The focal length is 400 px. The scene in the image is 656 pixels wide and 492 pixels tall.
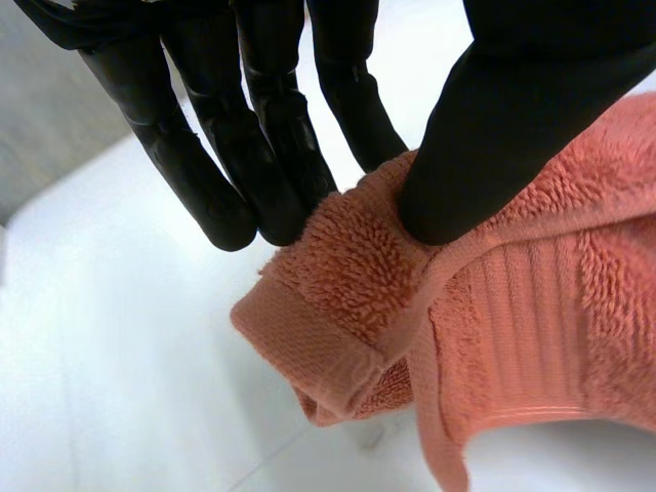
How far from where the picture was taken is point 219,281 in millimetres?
351

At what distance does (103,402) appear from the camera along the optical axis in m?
0.313

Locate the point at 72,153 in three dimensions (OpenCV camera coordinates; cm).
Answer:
(-38.2, -14.3, 59.3)

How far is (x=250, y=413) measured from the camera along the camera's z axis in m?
0.268

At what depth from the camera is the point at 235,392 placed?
28.1cm

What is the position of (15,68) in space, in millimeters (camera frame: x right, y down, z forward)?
(-393, -228, 501)

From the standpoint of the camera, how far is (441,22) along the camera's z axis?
47.7cm

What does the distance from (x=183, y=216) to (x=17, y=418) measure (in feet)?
0.742

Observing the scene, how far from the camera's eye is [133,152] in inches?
22.71

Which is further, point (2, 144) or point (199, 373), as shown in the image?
point (2, 144)

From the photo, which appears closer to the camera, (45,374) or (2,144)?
(45,374)

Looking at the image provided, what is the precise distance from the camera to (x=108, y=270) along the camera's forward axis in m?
0.417

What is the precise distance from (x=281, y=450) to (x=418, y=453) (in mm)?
84

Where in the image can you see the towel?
(532, 309)

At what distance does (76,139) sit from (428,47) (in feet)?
1.662

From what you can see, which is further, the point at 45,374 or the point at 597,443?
the point at 45,374

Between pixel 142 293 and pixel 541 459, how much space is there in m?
0.337

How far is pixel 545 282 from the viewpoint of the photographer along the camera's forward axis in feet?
0.437
